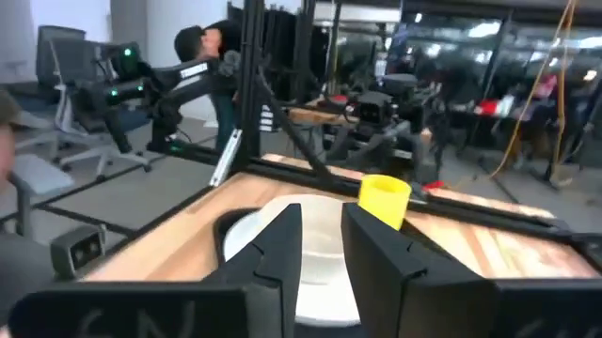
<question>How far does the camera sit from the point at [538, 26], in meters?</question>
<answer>3.576 m</answer>
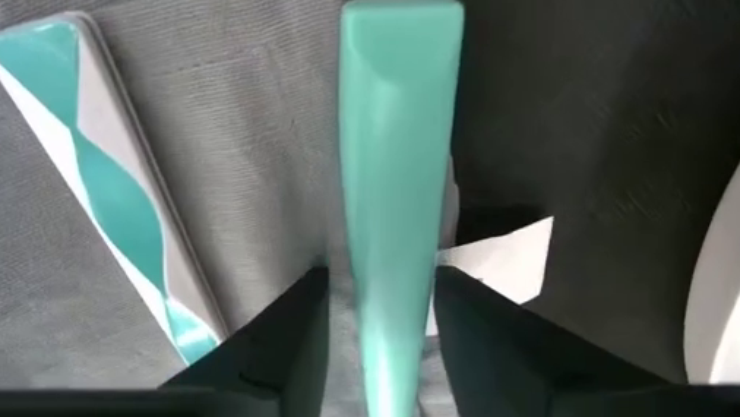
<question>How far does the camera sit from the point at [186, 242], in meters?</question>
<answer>0.095 m</answer>
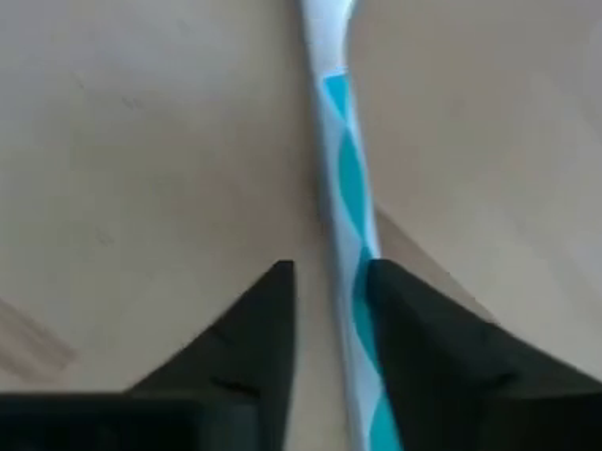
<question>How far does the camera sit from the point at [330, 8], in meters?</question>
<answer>0.101 m</answer>
